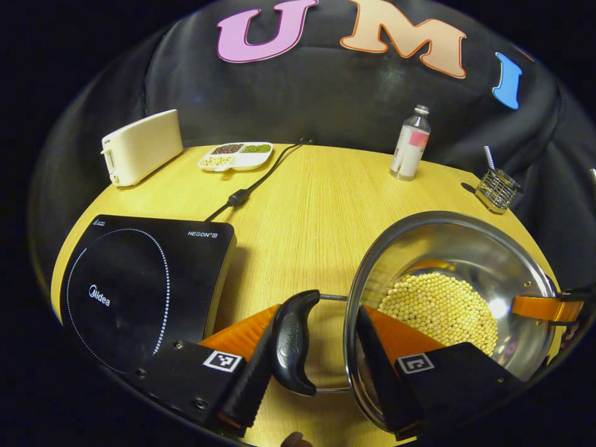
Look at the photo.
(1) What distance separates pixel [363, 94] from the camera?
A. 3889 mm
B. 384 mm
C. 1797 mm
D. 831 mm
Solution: B.
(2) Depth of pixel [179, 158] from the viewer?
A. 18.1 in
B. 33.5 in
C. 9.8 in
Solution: A.
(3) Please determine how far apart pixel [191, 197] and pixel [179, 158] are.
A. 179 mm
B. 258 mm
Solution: B.
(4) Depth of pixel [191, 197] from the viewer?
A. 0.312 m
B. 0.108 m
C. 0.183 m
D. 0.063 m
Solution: A.
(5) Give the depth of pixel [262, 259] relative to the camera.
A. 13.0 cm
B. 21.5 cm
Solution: B.
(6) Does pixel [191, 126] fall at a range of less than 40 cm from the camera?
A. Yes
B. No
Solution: B.
